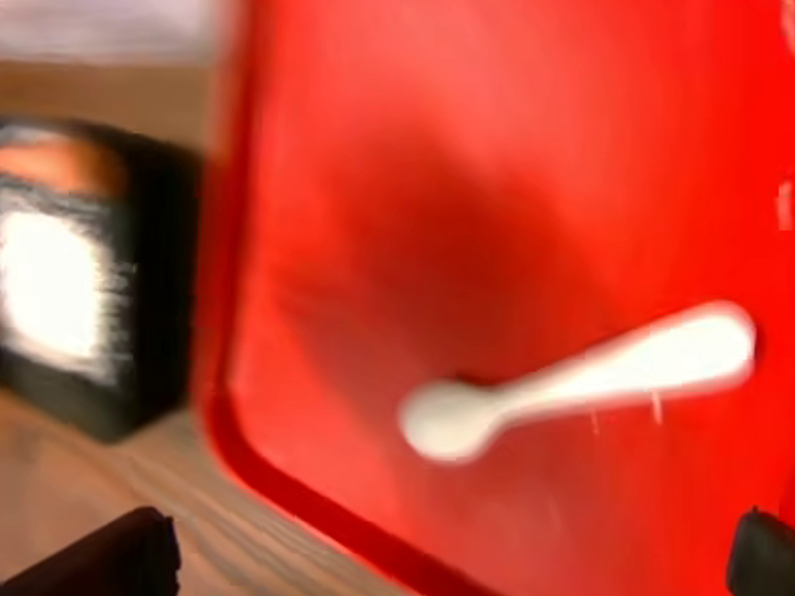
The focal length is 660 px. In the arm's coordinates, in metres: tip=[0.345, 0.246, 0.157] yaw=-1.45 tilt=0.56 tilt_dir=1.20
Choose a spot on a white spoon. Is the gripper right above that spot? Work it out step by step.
White spoon: pixel (683, 356)
Spot straight below the gripper: (671, 334)
Gap right in the picture ≈ 0.005 m
Gap up in the picture ≈ -0.008 m
Picture right, in the arm's axes = (cos(yaw), sin(yaw)) = (cos(-1.45), sin(-1.45)) = (0.121, -0.993)
Picture up, in the arm's axes = (-sin(yaw), cos(yaw)) = (0.993, 0.121)
Move = gap right × picture right + gap up × picture up = 0.005 × (0.121, -0.993) + (-0.008) × (0.993, 0.121) = (-0.007, -0.006) m
Target = tip + move = (0.345, 0.246) + (-0.007, -0.006) = (0.338, 0.240) m
Distance to move = √((-0.007)² + (-0.006)²) = 0.009 m
Lined up (within 0.02 m)? 0.009 < 0.02, so yes
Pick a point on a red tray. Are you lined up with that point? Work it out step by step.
Red tray: pixel (580, 138)
Spot straight below the gripper: (671, 334)
Gap right in the picture ≈ -0.037 m
Gap up in the picture ≈ 0.068 m
Picture right, in the arm's axes = (cos(yaw), sin(yaw)) = (cos(-1.45), sin(-1.45)) = (0.121, -0.993)
Picture up, in the arm's axes = (-sin(yaw), cos(yaw)) = (0.993, 0.121)
Move = gap right × picture right + gap up × picture up = -0.037 × (0.121, -0.993) + 0.068 × (0.993, 0.121) = (0.063, 0.045) m
Target = tip + move = (0.345, 0.246) + (0.063, 0.045) = (0.408, 0.291) m
Distance to move = √(0.063² + 0.045²) = 0.077 m
Lined up (within 0.02 m)? 0.077 ≥ 0.02, so no
